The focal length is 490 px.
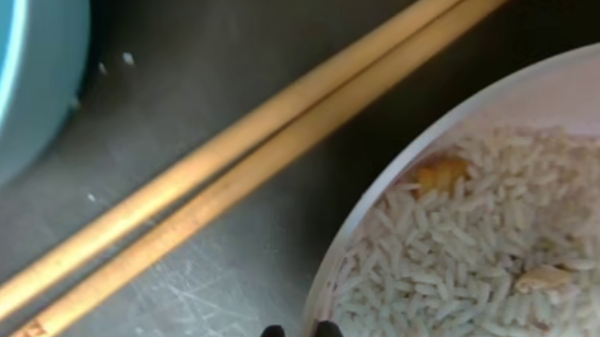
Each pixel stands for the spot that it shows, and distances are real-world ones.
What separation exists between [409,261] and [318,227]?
24 mm

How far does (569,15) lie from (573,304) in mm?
70

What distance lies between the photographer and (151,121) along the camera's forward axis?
12.2 centimetres

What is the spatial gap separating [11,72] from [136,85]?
0.153ft

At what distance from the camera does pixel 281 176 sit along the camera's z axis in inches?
4.81

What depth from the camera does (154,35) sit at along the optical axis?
0.120m

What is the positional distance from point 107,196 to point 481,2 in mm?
103

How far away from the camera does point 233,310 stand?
0.126m

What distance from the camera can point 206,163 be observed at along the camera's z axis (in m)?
0.122

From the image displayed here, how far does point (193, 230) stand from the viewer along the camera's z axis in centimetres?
12.4

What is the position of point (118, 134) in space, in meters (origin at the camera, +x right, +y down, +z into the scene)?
(-0.046, -0.008, 0.122)

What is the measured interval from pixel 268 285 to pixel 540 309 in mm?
68

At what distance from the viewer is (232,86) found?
4.74 inches

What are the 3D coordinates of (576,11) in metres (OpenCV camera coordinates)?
(0.064, -0.037, 0.116)

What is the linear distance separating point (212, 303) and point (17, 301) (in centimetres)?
5.3

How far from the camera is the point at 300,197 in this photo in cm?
12.3

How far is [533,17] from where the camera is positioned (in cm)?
11.6

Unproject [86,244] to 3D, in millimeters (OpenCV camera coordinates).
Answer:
(-56, 20, 125)
